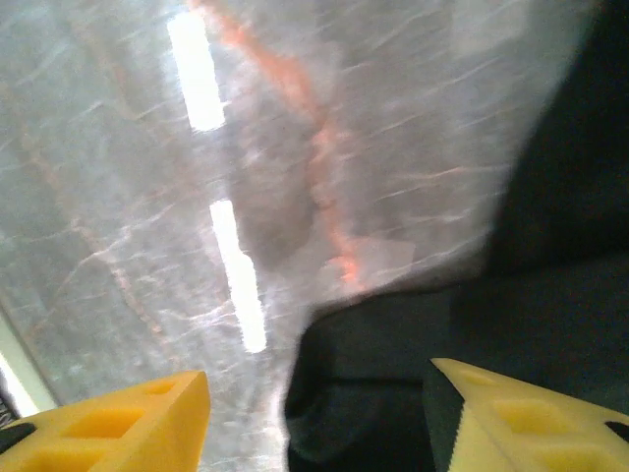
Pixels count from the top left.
**What is the depth value of the surface at column 49, row 334, in cm?**
14.1

**How far is the surface at column 147, row 131 located from the surface at column 223, row 173, in cm?**
2.1

**how far the surface at column 49, row 334 from the surface at column 72, row 32
(in cm)**
10.7

**How far into the scene is the surface at column 366, row 270, counting from the camera, in cm?**
10.7

